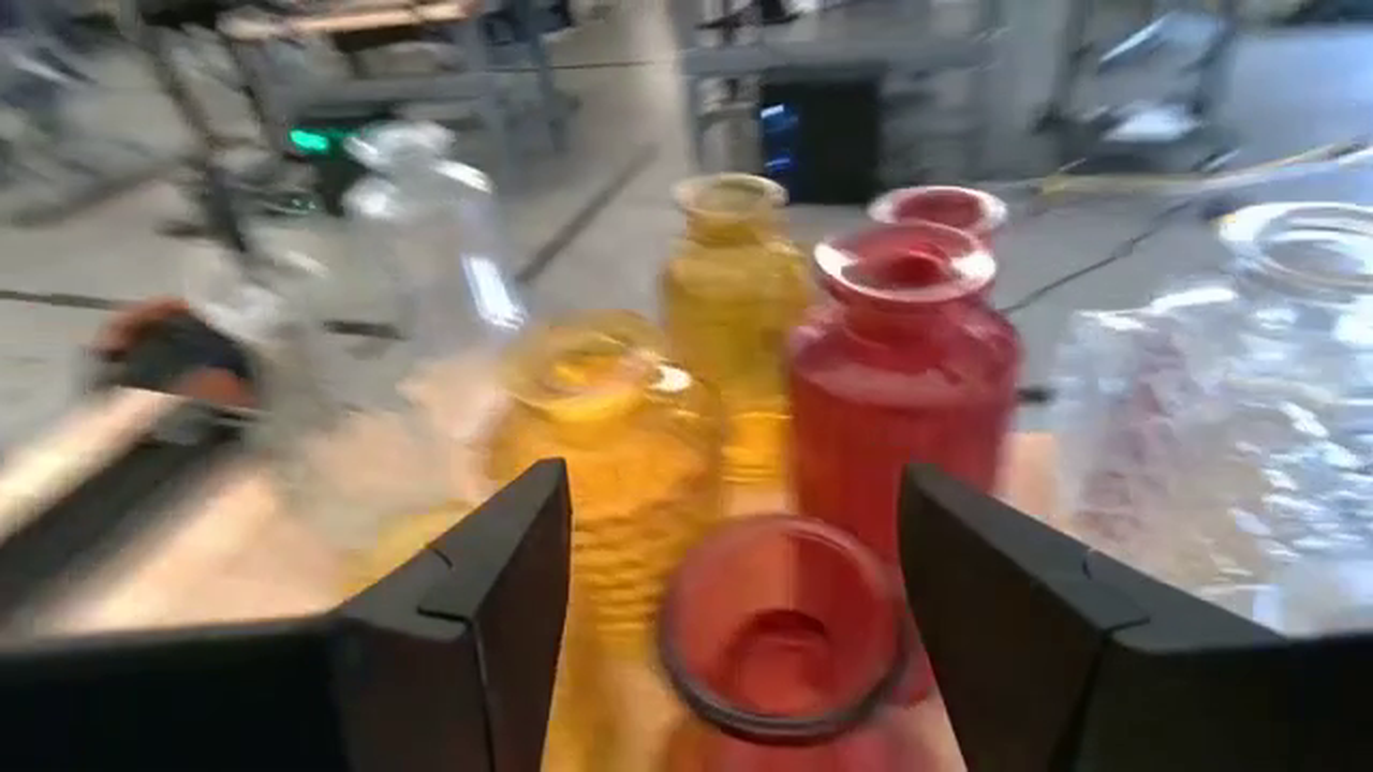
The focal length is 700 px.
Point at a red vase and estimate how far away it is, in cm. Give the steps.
Pixel: (904, 357)
Endpoints: (790, 383), (1012, 405)
Span in pixels = √((1012 − 790)² + (405 − 383)²) = 223 px
Actual span ≈ 4.6 cm
Distance from the camera = focal length × actual span ÷ span in pixels = 700 × 4.6 ÷ 223 = 14.4 cm
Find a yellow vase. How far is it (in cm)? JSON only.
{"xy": [736, 279], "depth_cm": 23.2}
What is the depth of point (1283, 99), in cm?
299.8
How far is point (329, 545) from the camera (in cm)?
27.5
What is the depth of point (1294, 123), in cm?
280.0
